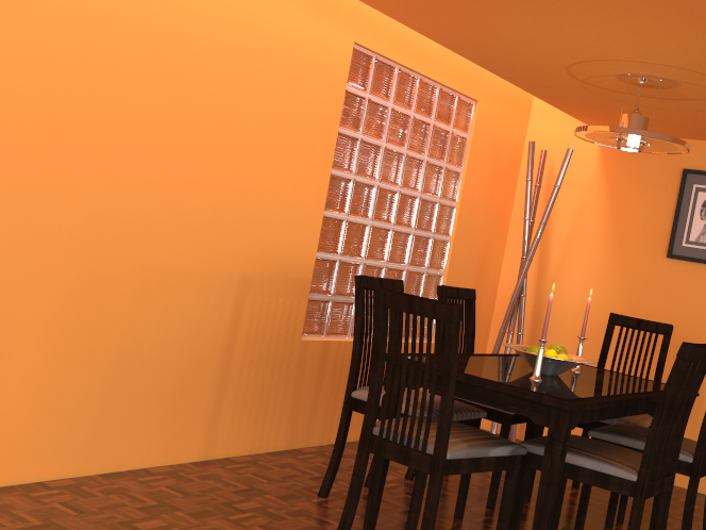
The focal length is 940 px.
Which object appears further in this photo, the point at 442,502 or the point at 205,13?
the point at 442,502

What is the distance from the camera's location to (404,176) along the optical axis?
172 inches

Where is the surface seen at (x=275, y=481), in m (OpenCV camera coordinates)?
(-0.28, 0.79, 3.44)

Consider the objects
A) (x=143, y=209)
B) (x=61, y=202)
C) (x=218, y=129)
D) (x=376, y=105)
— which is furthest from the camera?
(x=376, y=105)

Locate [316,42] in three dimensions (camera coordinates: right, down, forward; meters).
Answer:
(-0.14, -0.87, 3.69)

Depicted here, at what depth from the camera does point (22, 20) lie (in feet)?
8.81

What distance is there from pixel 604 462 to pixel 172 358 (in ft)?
5.00

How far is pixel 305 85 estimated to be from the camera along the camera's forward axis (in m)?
3.68

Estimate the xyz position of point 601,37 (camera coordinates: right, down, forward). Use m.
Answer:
(0.81, -0.74, 3.07)

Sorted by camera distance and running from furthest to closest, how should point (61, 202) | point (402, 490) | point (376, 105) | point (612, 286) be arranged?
point (612, 286) > point (376, 105) > point (402, 490) > point (61, 202)

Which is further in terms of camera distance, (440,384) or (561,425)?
(440,384)

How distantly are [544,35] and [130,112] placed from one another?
4.58ft

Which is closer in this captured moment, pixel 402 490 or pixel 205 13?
pixel 205 13

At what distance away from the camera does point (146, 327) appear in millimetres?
3230

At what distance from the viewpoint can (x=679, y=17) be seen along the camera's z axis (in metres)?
2.68

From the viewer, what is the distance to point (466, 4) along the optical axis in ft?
9.80

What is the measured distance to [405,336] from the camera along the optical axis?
8.64 feet

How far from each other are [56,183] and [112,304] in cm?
45

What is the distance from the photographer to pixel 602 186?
16.3 ft

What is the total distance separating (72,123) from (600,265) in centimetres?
300

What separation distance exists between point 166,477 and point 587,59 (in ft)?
6.91

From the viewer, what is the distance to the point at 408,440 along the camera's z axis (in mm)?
2628

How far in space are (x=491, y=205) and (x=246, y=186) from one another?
1.92 metres
